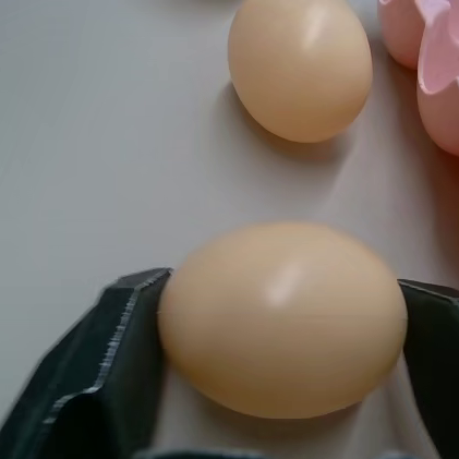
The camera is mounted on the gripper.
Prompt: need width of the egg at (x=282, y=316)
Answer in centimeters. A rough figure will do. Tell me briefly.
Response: Approximately 5 cm.

